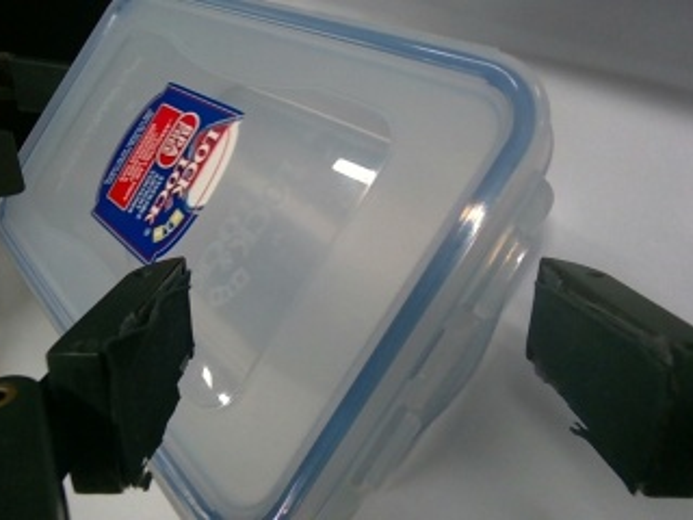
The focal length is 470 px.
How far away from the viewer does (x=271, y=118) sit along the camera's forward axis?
0.13 metres

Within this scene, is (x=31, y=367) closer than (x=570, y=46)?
No

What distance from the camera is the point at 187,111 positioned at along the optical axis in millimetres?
148

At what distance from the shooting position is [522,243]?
153 mm

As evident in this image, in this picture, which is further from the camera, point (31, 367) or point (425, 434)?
point (31, 367)

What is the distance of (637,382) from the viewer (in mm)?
70

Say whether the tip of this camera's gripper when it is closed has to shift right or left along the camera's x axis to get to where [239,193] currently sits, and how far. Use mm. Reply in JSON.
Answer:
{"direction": "left", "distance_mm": 33}

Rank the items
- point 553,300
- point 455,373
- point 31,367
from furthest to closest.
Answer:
point 31,367 > point 455,373 > point 553,300

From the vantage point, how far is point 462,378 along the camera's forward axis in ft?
0.49

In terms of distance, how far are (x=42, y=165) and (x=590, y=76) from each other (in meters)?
0.21

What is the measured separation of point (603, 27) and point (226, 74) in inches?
5.04

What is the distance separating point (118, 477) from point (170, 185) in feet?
0.32

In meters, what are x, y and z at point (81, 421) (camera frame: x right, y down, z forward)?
(-0.037, 0.022, 0.062)

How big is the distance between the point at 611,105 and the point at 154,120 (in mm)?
150

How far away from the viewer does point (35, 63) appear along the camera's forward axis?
206 mm

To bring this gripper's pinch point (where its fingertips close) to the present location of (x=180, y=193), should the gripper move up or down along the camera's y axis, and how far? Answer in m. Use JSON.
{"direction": "up", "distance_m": 0.026}

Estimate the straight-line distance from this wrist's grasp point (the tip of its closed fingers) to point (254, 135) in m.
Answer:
0.06

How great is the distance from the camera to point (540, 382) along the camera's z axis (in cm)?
14.2

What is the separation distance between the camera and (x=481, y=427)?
0.14 meters

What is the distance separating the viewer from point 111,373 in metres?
0.06

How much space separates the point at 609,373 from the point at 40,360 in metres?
0.29

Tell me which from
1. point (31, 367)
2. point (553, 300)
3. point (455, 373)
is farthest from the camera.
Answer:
point (31, 367)

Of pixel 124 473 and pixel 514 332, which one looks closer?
pixel 124 473

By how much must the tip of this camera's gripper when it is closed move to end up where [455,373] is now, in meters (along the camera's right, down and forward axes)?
(0.031, 0.029, 0.035)

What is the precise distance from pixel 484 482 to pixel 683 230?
91mm

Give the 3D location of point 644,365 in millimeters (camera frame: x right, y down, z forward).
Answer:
(42, 15, 69)

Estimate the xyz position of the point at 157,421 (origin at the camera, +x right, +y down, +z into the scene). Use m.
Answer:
(-0.031, 0.026, 0.074)
